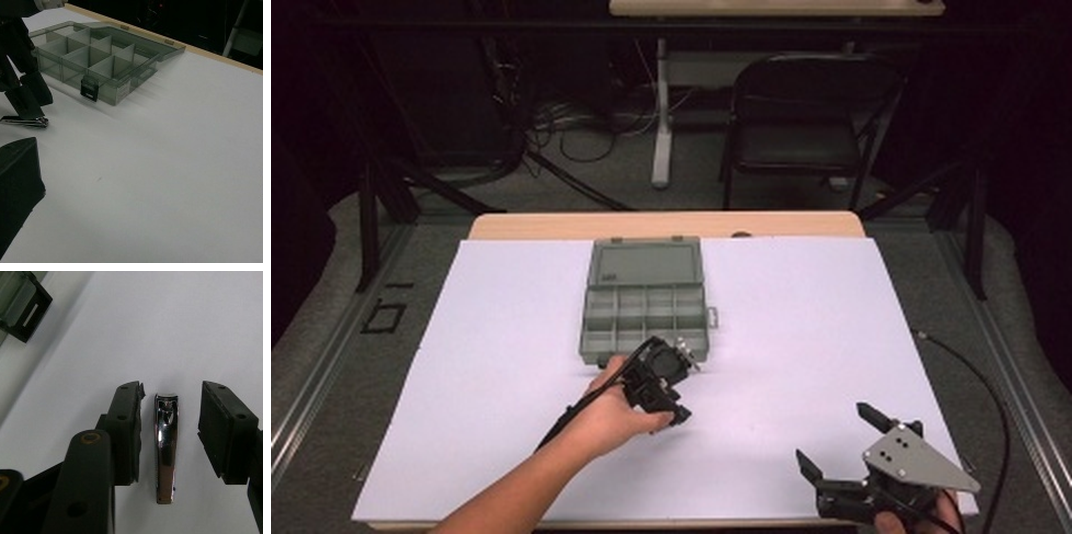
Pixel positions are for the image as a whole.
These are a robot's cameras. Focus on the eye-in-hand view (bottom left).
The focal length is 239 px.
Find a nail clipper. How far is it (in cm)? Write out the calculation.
Location: (164, 447)
Opposite edges: (166, 396), (166, 503)
Span in the image = 503 − 396 = 107 px
Physical span ≈ 5.6 cm
Depth = focal length × physical span ÷ span in the image = 239 × 5.6 ÷ 107 = 12.5 cm
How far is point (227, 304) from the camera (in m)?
0.136
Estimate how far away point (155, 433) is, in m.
0.121
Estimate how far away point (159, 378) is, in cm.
12.9
